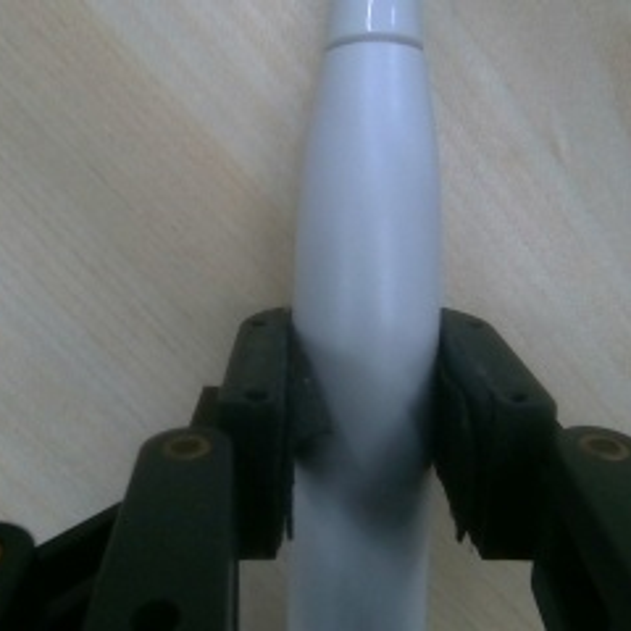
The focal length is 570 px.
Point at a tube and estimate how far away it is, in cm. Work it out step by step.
Pixel: (366, 298)
Edges: (293, 314), (437, 316)
Size in pixels = √((437 - 293)² + (316 - 314)²) = 144 px
Actual size ≈ 2.2 cm
Distance = focal length · actual size / size in pixels = 570 · 2.2 / 144 = 8.7 cm
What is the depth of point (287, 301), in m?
0.114
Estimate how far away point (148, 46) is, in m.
0.107
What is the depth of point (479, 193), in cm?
11.1
